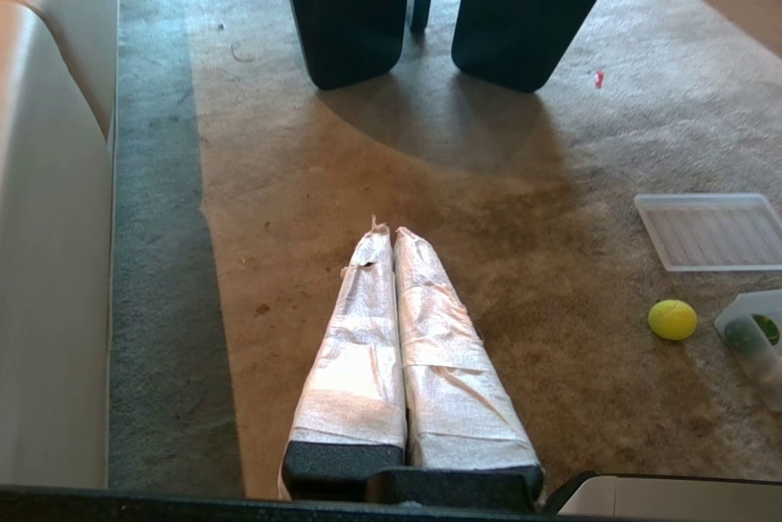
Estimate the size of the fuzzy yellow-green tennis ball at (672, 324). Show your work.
True size ≈ 6.5 cm
Edges: (672, 300), (672, 340)
Size in pixels = 340 − 300 = 40 px
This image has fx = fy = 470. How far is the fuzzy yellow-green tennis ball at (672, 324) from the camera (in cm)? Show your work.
Depth = focal length × true size / size in pixels = 470 × 6.5 / 40 = 76.4 cm
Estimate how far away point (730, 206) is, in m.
0.940
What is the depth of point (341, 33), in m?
1.027
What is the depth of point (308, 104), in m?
1.121
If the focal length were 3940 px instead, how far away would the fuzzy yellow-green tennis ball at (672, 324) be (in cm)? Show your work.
Depth = focal length × true size / size in pixels = 3940 × 6.5 / 40 = 640.2 cm
